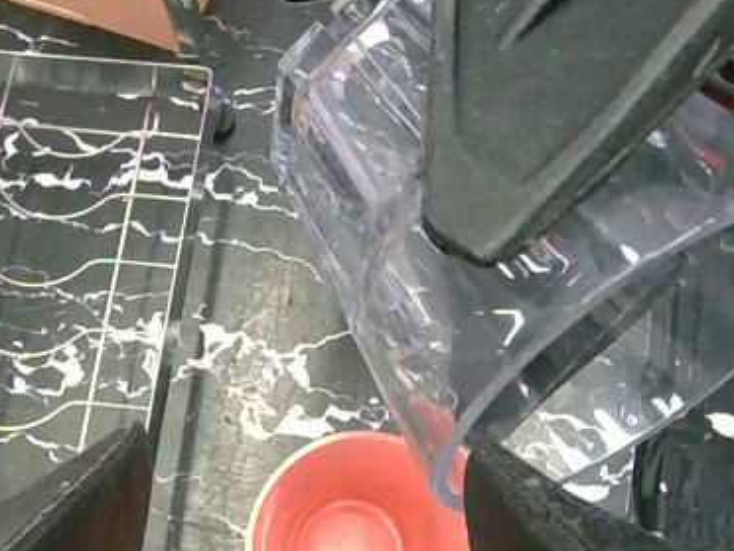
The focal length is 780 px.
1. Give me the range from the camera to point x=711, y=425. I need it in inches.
17.1 in from the camera.
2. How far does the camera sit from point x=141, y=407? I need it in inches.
16.4 in, roughly.
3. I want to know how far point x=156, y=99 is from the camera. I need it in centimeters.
Looks like 48.7 cm.
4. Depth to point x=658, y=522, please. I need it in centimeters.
Close to 41.5 cm.
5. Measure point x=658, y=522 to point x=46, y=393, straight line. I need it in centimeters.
Around 34.2 cm.
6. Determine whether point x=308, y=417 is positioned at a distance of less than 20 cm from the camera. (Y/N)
N
